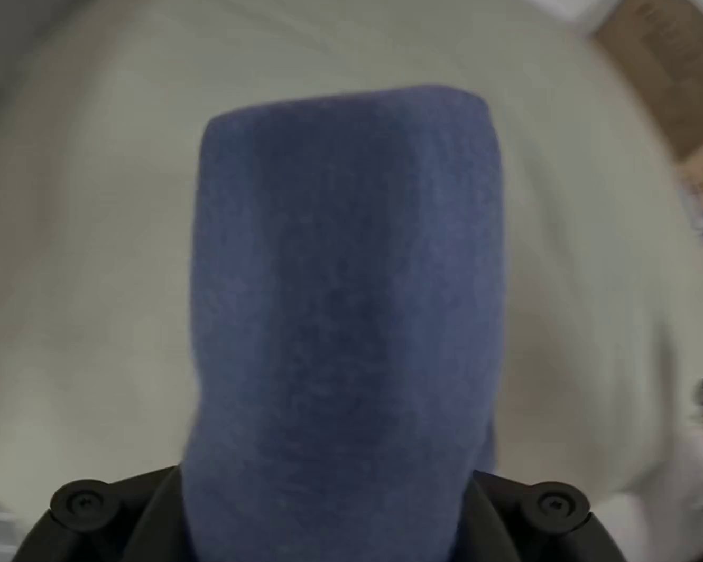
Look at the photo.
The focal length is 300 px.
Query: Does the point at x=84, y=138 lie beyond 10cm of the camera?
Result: Yes.
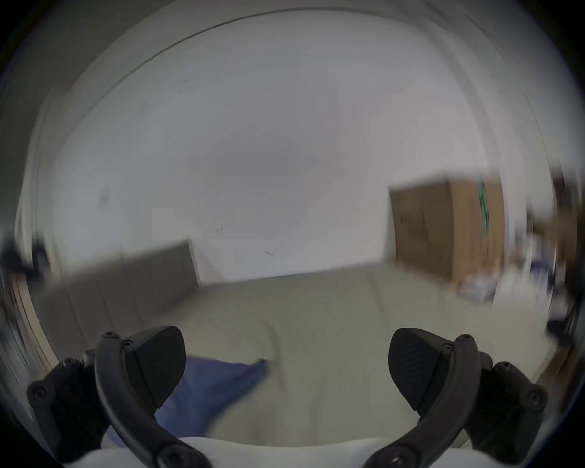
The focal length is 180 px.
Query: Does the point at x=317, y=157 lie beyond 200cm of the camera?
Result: No.
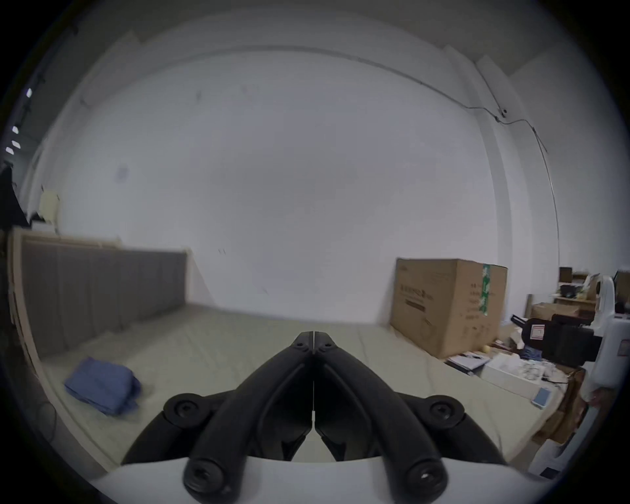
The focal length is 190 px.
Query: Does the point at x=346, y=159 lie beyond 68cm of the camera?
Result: Yes.
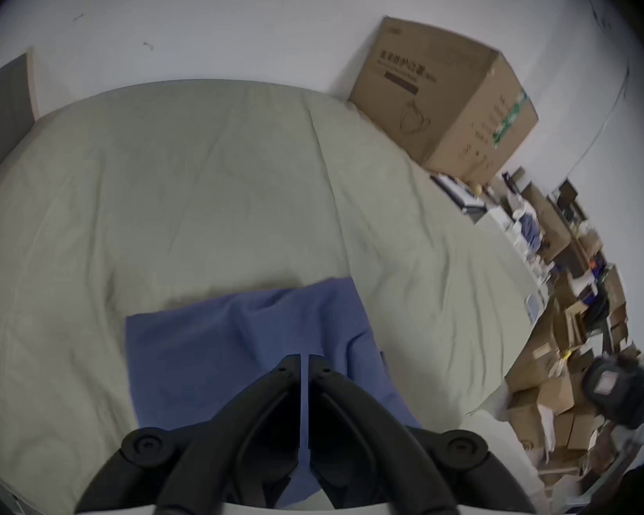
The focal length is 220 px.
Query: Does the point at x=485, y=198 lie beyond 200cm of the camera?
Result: No.
